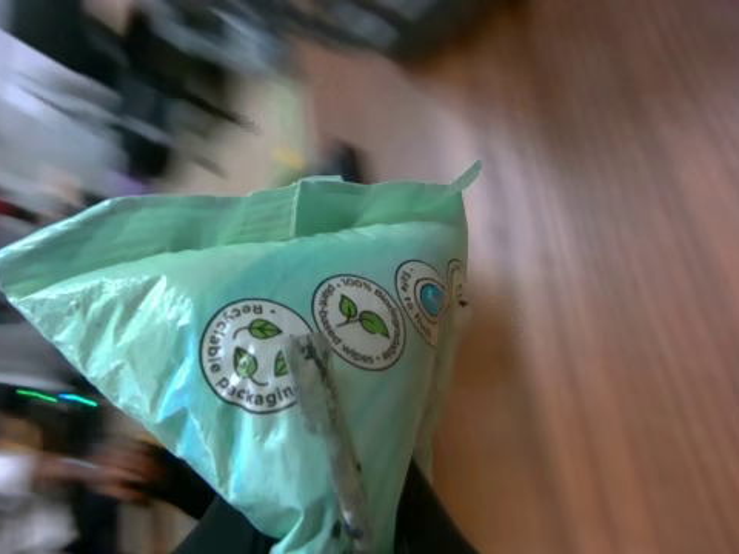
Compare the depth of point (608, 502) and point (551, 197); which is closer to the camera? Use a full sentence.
Of point (608, 502) and point (551, 197), the shallower in depth is point (608, 502).
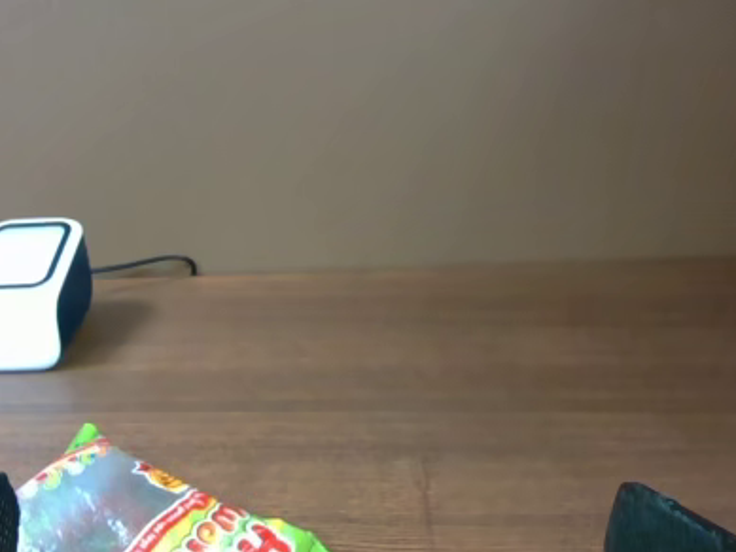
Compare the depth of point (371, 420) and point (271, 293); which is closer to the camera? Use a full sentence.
Of point (371, 420) and point (271, 293), the shallower in depth is point (371, 420).
